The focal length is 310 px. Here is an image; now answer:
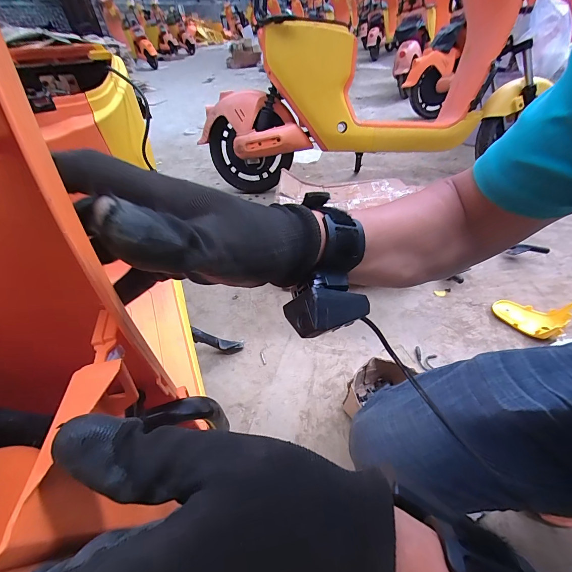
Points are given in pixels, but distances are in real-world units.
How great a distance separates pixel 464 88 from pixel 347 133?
1.345 feet

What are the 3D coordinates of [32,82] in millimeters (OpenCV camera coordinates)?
(-488, -391, 597)

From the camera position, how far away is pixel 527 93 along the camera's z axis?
3.397ft

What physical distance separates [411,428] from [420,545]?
26.1 cm

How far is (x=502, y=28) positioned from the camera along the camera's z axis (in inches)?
37.04

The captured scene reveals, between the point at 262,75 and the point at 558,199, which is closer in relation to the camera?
the point at 558,199

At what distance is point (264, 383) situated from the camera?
73.4 cm

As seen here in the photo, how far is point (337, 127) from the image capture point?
111.9 centimetres

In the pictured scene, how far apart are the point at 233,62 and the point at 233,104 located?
1.478m

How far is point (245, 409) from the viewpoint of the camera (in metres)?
0.687

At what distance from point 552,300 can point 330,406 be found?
66.8 centimetres

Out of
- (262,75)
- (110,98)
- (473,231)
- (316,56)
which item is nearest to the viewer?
(473,231)

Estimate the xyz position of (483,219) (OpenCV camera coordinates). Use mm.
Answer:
(187, -63, 293)

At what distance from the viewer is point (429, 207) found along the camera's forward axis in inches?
11.51

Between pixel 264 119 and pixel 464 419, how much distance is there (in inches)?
44.55

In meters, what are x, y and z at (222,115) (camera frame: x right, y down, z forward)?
(-0.233, -0.628, 1.143)

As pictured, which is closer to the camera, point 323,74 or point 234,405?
point 234,405

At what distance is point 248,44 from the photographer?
2170mm

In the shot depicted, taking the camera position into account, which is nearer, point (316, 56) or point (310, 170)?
point (316, 56)

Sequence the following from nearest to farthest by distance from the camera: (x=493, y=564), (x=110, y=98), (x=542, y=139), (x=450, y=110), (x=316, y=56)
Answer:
(x=493, y=564), (x=542, y=139), (x=110, y=98), (x=316, y=56), (x=450, y=110)

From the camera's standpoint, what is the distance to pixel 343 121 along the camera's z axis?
1114mm

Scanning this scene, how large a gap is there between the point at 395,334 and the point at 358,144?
74.9 centimetres

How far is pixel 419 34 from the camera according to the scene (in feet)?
5.849
